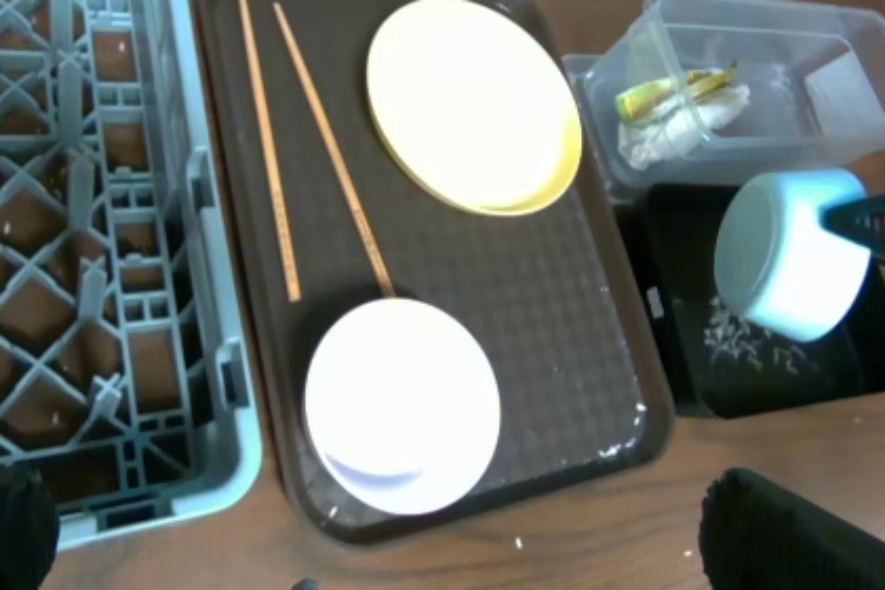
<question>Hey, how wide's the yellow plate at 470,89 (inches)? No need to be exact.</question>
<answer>7 in</answer>
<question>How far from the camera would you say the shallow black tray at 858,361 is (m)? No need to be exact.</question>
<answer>0.62 m</answer>
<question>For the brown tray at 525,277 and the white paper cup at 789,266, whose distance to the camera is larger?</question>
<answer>The brown tray</answer>
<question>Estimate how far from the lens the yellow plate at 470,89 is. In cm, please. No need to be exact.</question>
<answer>54 cm</answer>
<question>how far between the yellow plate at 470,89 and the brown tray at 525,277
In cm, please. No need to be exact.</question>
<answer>16 cm</answer>
